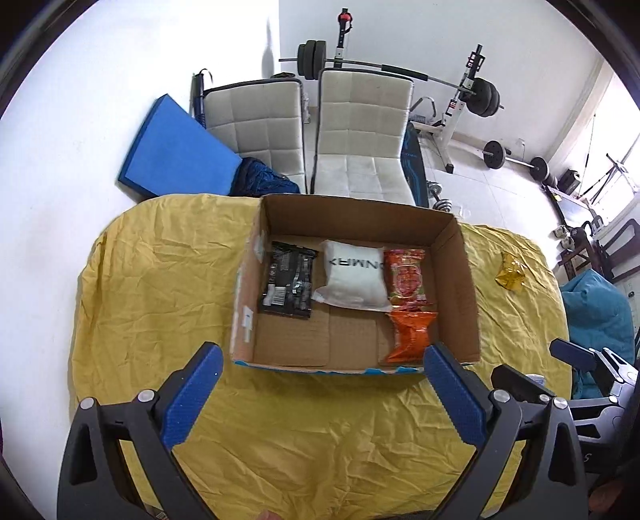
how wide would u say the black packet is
Just about 7.2 cm.
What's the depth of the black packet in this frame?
Looks like 39.4 cm.
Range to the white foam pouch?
About 37.9 cm from the camera.
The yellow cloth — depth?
Its depth is about 31.5 cm.
